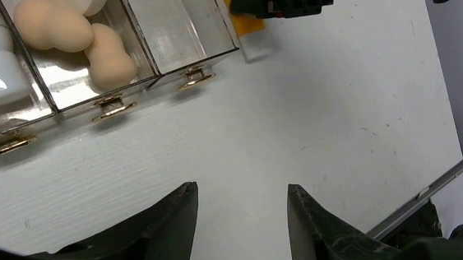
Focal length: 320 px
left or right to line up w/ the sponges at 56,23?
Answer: Left!
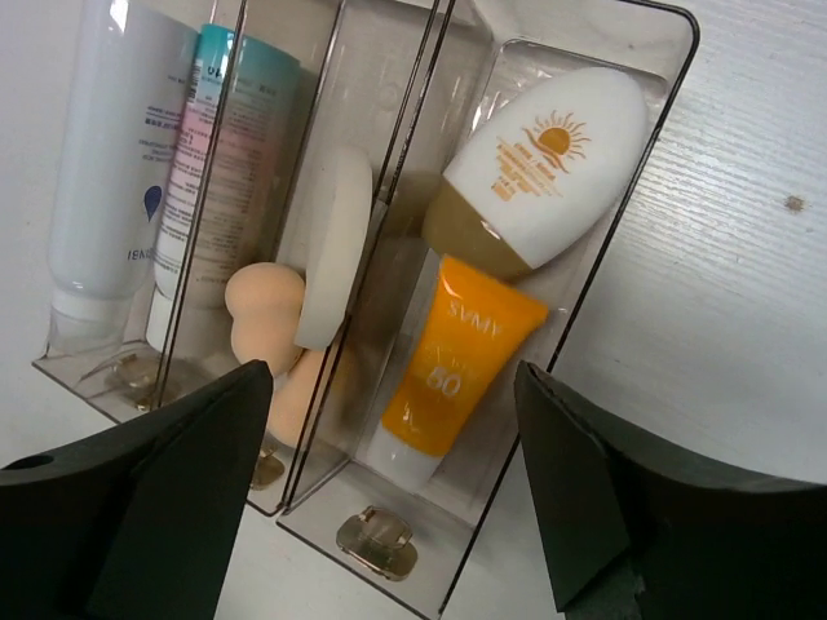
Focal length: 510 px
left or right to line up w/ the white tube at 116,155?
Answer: Left!
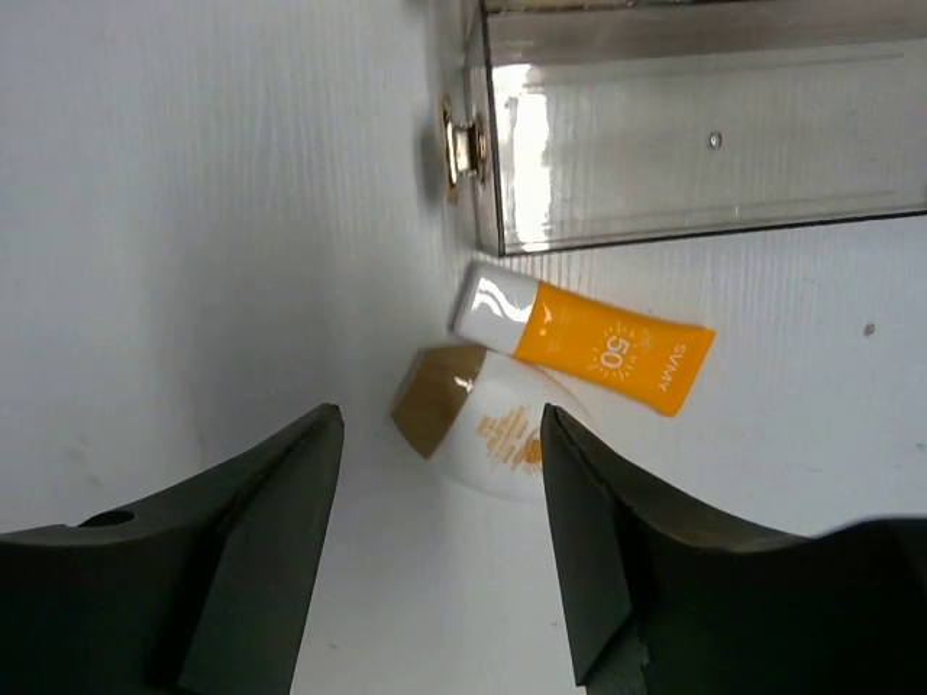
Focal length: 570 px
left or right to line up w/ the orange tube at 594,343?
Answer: Right!
